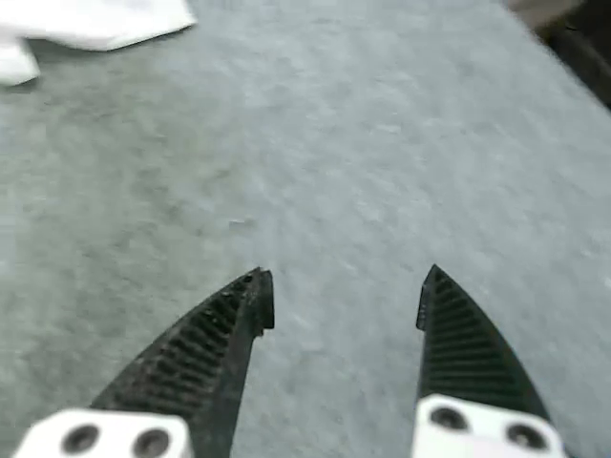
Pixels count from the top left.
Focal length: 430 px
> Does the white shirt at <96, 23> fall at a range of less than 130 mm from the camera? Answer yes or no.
No
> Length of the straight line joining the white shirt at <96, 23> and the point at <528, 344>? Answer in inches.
About 14.4 in
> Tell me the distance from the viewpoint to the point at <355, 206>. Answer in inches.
About 11.5 in
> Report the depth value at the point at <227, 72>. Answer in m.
About 0.296 m
